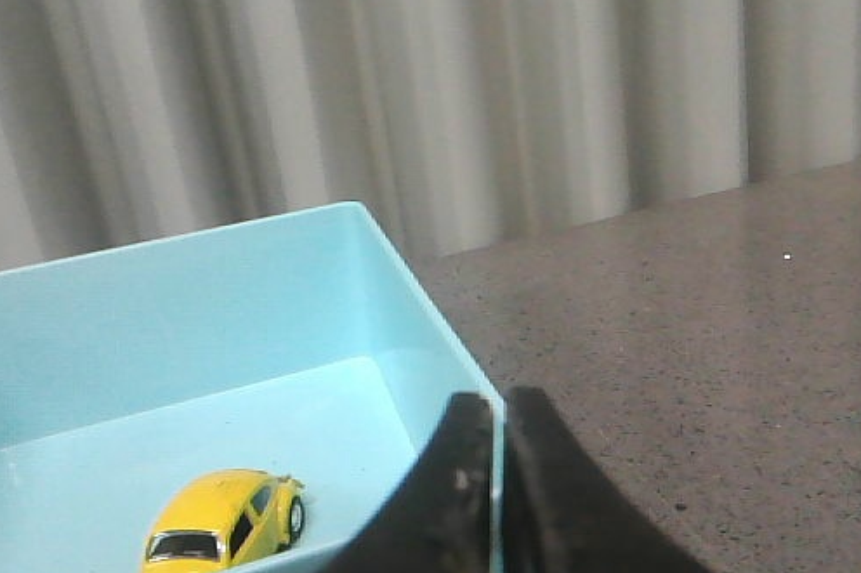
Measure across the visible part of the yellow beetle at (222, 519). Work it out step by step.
Actual size ≈ 6.5 cm
Endpoints: (147, 542), (299, 496)
Apparent size = √((299 − 147)² + (542 − 496)²) = 159 px
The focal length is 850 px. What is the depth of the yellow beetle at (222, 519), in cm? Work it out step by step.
Depth = focal length × actual size / apparent size = 850 × 6.5 / 159 = 34.7 cm
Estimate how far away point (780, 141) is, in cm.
78.4
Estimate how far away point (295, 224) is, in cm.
49.5
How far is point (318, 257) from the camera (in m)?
0.506
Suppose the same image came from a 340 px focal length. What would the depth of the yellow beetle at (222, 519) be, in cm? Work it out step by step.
Depth = focal length × actual size / apparent size = 340 × 6.5 / 159 = 13.9 cm
